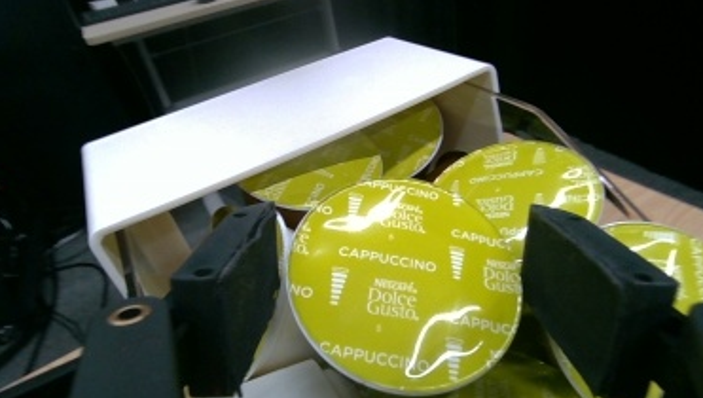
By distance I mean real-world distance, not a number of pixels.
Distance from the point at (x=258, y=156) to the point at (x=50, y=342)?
about 1472 millimeters

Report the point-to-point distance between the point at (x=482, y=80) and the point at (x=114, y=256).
about 132 millimeters

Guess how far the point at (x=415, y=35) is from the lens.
about 2133 millimeters

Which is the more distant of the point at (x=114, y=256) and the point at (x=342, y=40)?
the point at (x=342, y=40)

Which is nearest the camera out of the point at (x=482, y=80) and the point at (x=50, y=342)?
the point at (x=482, y=80)

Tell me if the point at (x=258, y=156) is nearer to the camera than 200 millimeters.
yes

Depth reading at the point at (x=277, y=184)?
about 127 millimeters

